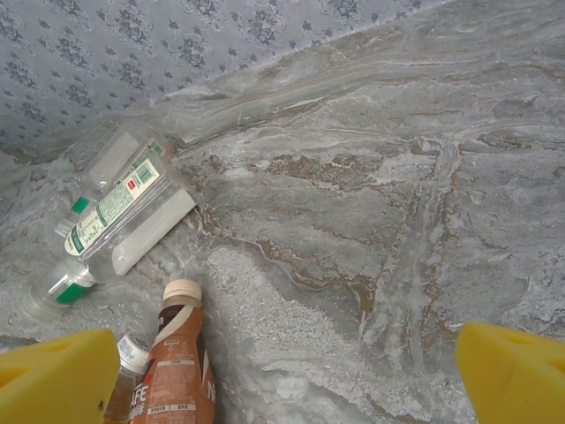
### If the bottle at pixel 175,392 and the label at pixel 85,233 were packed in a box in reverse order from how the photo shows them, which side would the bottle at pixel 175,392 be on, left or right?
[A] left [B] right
[A]

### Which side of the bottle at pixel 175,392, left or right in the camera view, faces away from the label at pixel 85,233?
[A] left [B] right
[B]

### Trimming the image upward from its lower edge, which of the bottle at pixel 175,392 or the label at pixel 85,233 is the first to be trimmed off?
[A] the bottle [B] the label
[A]

